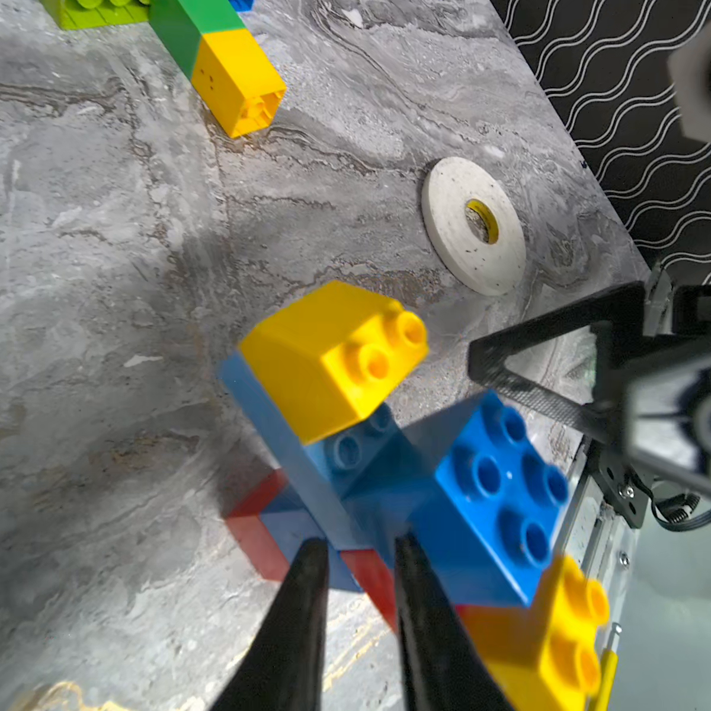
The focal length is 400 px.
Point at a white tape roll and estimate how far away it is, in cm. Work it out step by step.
Position in the image: (487, 262)
Endpoints: (436, 163), (510, 289)
Size in pixels = sqrt((510 - 436)^2 + (289 - 163)^2) = 146 px
Real size ≈ 11.7 cm
Distance from the camera = focal length * real size / size in pixels = 400 * 11.7 / 146 = 32.1 cm
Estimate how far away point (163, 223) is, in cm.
20.4
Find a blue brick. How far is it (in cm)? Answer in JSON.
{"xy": [463, 484], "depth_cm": 8.6}
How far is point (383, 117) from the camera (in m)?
0.330
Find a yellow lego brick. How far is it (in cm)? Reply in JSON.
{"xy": [333, 351], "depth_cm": 9.0}
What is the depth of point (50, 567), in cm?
14.4
